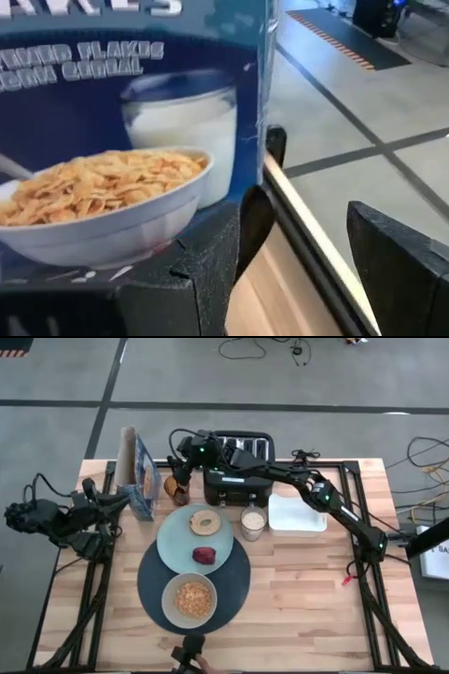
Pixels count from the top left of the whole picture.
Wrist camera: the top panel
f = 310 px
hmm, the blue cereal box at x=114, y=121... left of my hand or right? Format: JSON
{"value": "left"}
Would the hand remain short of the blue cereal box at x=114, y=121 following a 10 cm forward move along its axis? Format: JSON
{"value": false}
